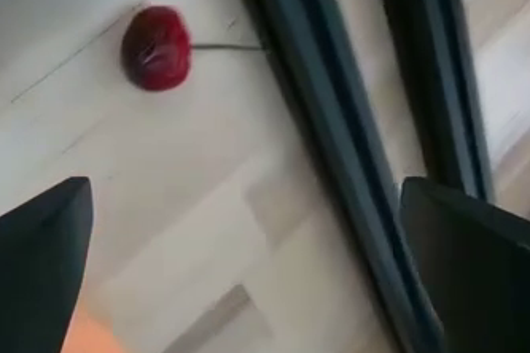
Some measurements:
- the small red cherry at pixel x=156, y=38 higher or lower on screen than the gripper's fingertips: Higher.
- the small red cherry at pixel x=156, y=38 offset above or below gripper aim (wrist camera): 2.7 centimeters up.
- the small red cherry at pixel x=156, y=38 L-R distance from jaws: 2.5 centimeters to the left.
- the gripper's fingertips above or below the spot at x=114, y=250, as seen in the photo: Above.
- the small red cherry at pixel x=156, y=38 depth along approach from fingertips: 3.5 centimeters.
